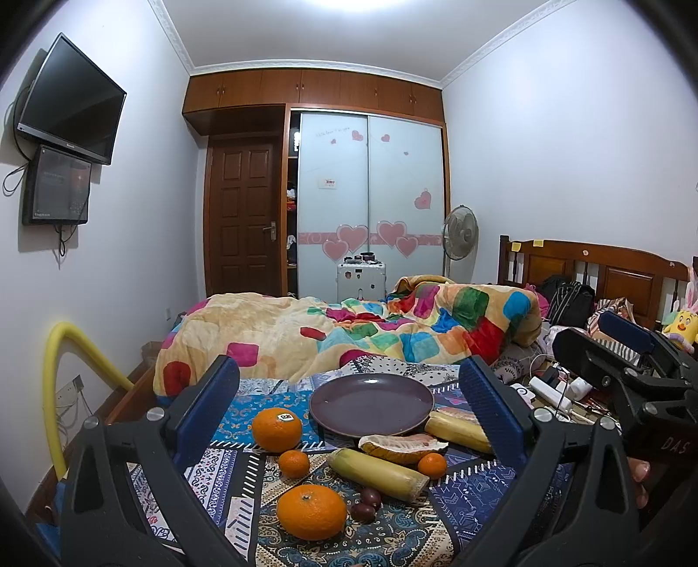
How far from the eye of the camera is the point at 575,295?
919mm

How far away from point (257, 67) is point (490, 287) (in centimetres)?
262.4

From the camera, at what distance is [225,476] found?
23.0cm

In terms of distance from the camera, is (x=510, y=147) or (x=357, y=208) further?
(x=357, y=208)

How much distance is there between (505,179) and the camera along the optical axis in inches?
63.52

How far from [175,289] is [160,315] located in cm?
37.7

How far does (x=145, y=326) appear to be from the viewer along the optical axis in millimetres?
1431

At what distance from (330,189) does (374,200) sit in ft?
1.311

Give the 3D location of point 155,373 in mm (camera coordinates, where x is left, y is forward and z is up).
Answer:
(571, 598, -271)

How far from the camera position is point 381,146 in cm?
221.1

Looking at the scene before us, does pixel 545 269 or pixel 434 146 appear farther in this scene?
pixel 434 146

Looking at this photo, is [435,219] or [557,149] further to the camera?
[435,219]

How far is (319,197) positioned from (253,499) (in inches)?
87.27

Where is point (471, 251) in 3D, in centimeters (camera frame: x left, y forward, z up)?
(-101.8, 208.6, 24.5)

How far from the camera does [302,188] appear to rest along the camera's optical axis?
7.107ft

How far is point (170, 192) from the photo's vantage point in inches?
72.16

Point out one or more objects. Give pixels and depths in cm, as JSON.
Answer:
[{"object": "patterned cloth", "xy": [471, 493], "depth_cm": 19.7}]

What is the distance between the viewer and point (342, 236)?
227.4 centimetres
